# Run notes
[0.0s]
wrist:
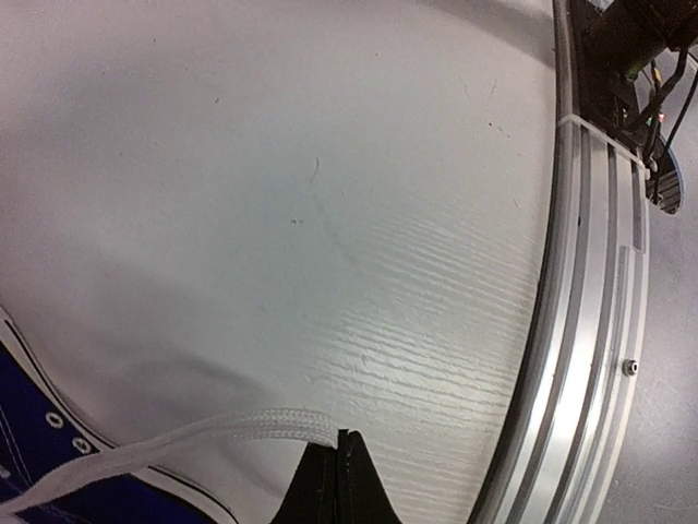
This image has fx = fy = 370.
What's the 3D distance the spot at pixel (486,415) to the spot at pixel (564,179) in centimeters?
17
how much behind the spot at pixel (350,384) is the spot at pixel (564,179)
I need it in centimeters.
5
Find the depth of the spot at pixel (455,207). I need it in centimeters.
21
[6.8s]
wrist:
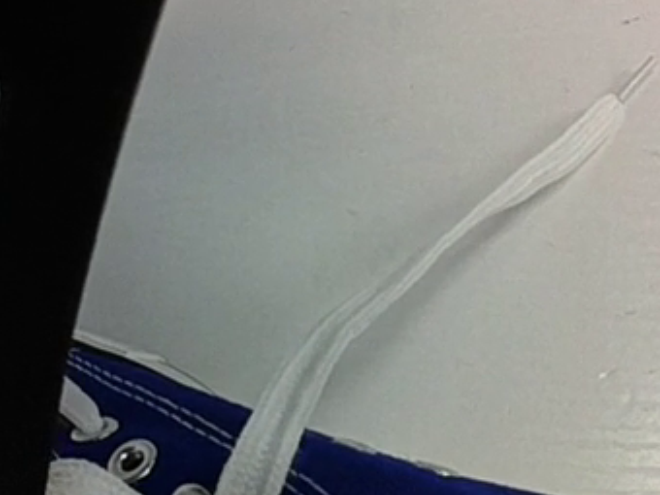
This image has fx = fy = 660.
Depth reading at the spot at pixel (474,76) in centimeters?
19
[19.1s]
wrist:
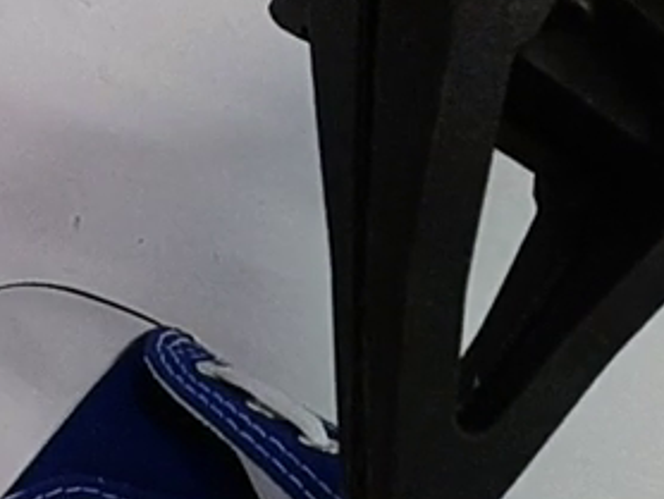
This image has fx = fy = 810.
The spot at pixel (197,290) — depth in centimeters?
25
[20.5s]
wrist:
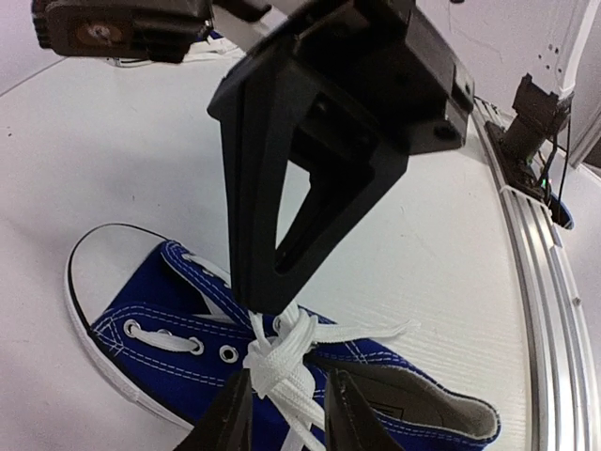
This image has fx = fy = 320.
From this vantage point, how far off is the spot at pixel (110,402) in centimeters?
14
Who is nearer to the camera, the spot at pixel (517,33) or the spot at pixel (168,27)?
spot at pixel (168,27)
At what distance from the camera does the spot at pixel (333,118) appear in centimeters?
10
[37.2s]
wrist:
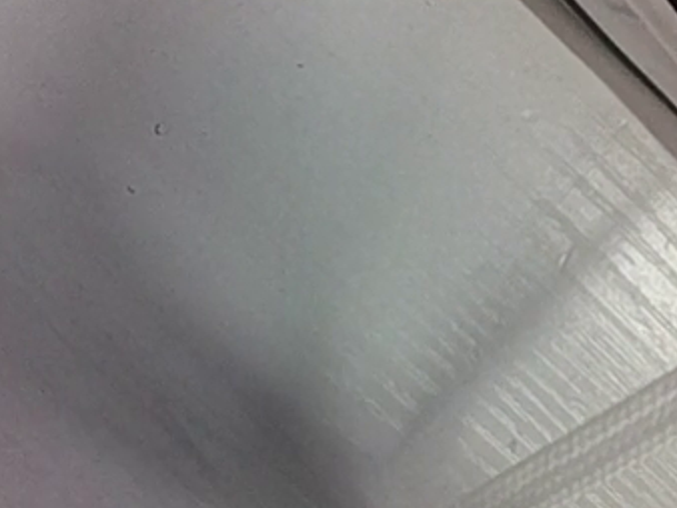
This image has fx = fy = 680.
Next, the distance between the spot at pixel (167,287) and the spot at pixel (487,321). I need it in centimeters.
5
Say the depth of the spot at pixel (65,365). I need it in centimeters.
11
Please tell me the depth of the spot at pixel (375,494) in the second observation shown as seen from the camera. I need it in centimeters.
9
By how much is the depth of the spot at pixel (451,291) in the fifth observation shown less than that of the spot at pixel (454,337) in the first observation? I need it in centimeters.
9
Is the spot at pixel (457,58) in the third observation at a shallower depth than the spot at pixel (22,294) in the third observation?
yes
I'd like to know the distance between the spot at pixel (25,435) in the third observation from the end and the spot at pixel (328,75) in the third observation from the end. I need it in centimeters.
11
